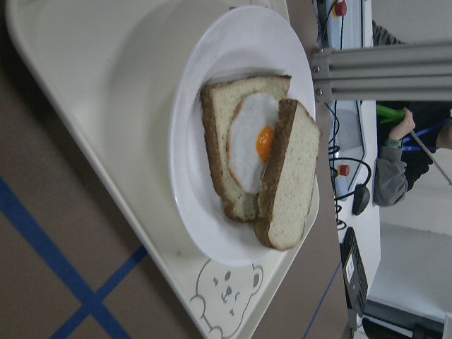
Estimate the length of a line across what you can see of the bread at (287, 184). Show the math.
Physical span ≈ 13.1 cm
Endpoints: (275, 248), (303, 106)
Span in pixels = sqrt((303 - 275)^2 + (248 - 106)^2) = 145 px
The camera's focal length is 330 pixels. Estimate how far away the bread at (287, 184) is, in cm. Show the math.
Distance from the camera = focal length * physical span / span in pixels = 330 * 13.1 / 145 = 29.8 cm
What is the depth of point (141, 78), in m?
0.231
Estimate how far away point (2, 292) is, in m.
0.181
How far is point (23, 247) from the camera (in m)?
0.188
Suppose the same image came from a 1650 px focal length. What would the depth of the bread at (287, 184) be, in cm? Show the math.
Distance from the camera = focal length * physical span / span in pixels = 1650 * 13.1 / 145 = 149.1 cm
